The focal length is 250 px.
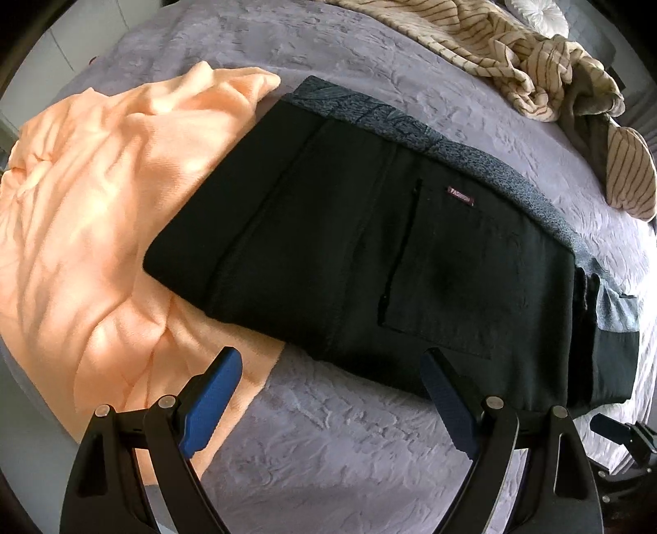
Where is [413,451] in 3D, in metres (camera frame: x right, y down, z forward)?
(0.055, 0.116, 0.140)

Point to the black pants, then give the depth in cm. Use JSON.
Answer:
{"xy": [370, 255], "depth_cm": 14.0}

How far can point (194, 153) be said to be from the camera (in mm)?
132

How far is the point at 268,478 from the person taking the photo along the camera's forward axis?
0.415ft

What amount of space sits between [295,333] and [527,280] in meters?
0.174

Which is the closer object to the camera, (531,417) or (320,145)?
(531,417)

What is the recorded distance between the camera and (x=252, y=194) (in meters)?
0.136

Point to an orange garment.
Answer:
(90, 214)

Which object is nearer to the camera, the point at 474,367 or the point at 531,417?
the point at 531,417

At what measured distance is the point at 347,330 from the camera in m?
0.129

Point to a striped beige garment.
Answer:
(513, 54)

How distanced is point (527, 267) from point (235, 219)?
0.682ft

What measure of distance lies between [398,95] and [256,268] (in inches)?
7.83

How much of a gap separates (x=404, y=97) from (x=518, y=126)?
16.5 cm

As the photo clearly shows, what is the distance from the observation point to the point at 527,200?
15.9cm

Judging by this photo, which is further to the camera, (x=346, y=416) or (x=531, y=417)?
(x=346, y=416)

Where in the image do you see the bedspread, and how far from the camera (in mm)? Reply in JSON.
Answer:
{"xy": [349, 452], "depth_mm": 136}

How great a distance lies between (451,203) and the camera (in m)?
0.153

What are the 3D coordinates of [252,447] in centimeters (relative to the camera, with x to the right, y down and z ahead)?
(-4.9, 10.4, 13.0)

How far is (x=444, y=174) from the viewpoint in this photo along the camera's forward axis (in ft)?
0.513

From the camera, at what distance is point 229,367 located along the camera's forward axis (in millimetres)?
95
